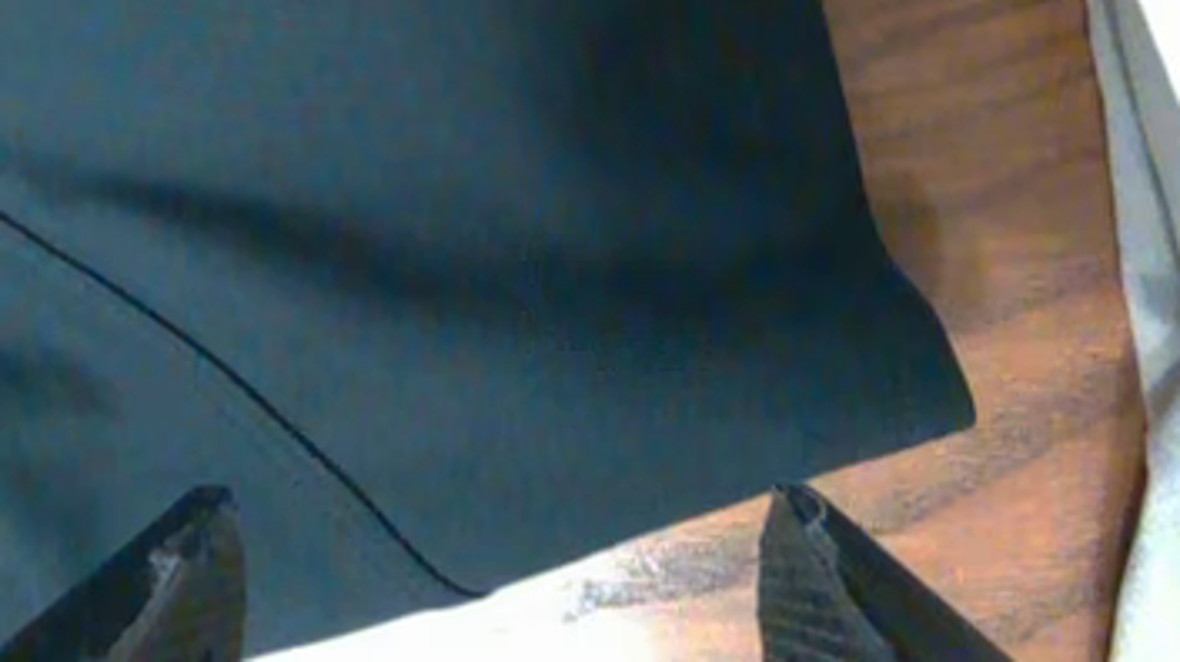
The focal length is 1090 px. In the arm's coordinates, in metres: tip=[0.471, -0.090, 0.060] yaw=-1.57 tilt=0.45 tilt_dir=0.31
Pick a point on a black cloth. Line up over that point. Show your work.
Black cloth: at (215, 125)
Where the gripper would land: (562, 413)
Gap right in the picture: about -0.055 m
Gap up in the picture: about 0.042 m
Picture right, in the arm's axes = (cos(yaw), sin(yaw)) = (cos(-1.57), sin(-1.57)) = (0.001, -1.000)
Picture up, in the arm's axes = (-sin(yaw), cos(yaw)) = (1.000, 0.001)
Move = gap right * picture right + gap up * picture up = -0.055 * (0.001, -1.000) + 0.042 * (1.000, 0.001) = (0.042, 0.055) m
Target = tip + move = (0.471, -0.090) + (0.042, 0.055) = (0.513, -0.035) m
Distance to move = sqrt(0.042^2 + 0.055^2) = 0.069 m
Lined up before the move (within 0.02 m)? 0.069 >= 0.02, so no
